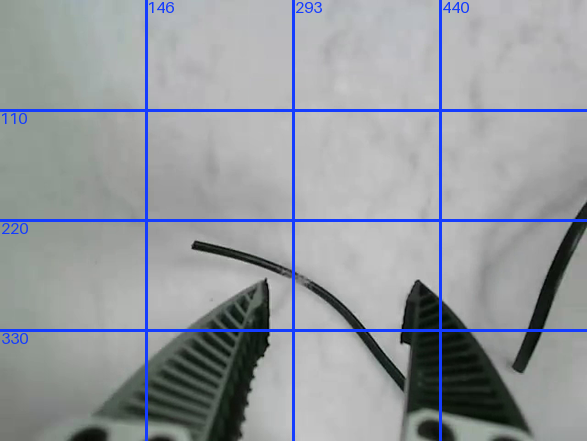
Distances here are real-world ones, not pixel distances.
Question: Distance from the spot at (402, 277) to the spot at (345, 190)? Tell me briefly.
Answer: I'd say 5 cm.

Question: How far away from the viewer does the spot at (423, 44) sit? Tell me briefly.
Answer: I'd say 17 cm.

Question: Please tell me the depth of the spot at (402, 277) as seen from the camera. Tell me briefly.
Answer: Maybe 18 cm.

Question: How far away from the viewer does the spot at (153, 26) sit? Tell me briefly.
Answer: Maybe 17 cm.

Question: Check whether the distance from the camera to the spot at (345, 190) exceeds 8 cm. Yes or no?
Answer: Yes

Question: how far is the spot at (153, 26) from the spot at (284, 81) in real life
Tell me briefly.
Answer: Estimated: 6 cm.

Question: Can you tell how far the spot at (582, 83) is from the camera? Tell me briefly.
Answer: Somewhere near 17 cm.

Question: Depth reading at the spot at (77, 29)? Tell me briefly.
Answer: It's roughly 17 cm from the lens.

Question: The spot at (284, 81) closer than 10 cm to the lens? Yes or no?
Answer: No

